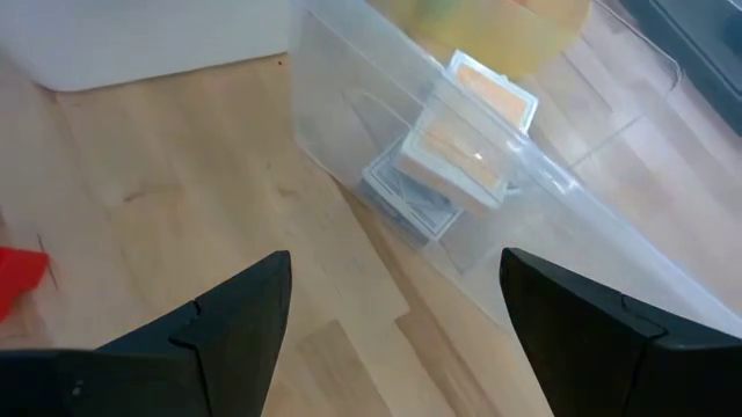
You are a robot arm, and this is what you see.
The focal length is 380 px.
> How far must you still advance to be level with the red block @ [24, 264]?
about 6.7 centimeters
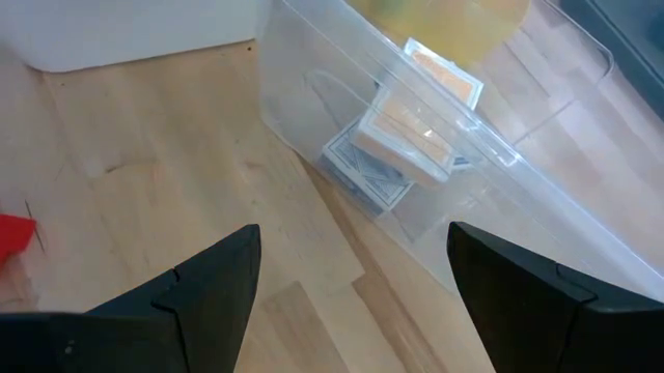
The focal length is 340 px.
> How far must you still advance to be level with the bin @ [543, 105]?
about 25.7 centimeters
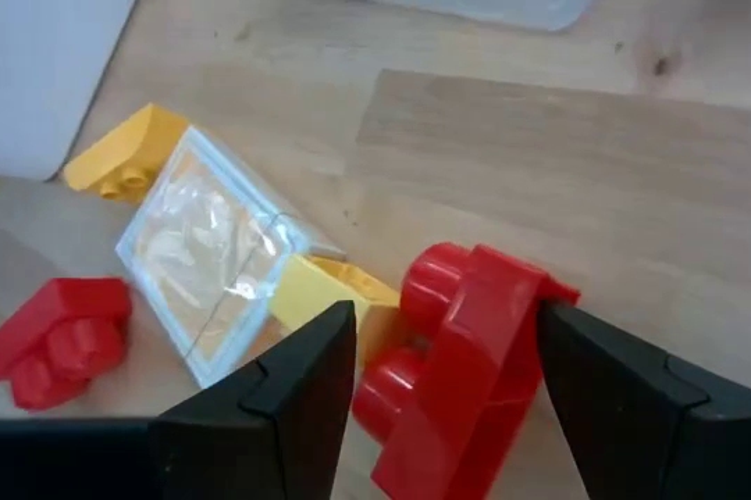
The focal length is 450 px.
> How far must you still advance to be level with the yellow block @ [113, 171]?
about 9.0 centimeters
